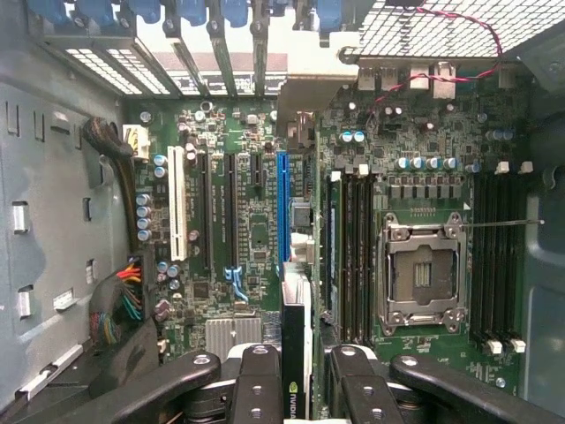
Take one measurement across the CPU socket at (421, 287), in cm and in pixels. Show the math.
Actual span ≈ 8.3 cm
Edges: (421, 225), (421, 324)
Span in the image = 324 - 225 = 99 px
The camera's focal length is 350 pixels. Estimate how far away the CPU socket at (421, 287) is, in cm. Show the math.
Depth = focal length · actual span / span in the image = 350 · 8.3 / 99 = 29.3 cm
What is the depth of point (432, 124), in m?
0.269
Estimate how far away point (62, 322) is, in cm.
18.2
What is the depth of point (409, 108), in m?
0.277
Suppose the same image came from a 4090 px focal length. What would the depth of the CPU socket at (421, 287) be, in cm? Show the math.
Depth = focal length · actual span / span in the image = 4090 · 8.3 / 99 = 342.9 cm
